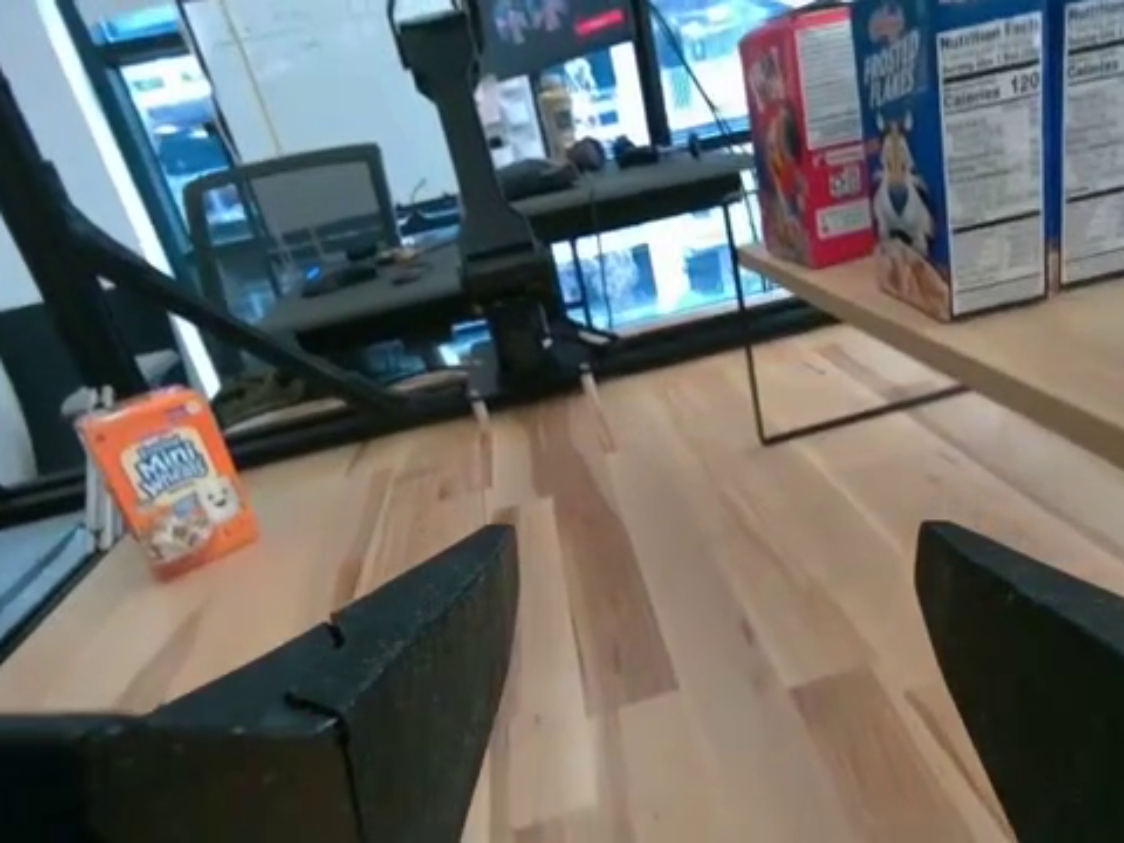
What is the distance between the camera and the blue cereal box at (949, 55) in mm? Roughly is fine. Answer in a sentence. In this image, the depth of the blue cereal box at (949, 55) is roughly 250 mm.
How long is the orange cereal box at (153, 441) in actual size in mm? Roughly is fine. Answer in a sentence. At its longest, the orange cereal box at (153, 441) measures roughly 127 mm.
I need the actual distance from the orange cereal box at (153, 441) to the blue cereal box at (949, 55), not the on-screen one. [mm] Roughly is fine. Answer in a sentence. The orange cereal box at (153, 441) and the blue cereal box at (949, 55) are 540 mm apart.
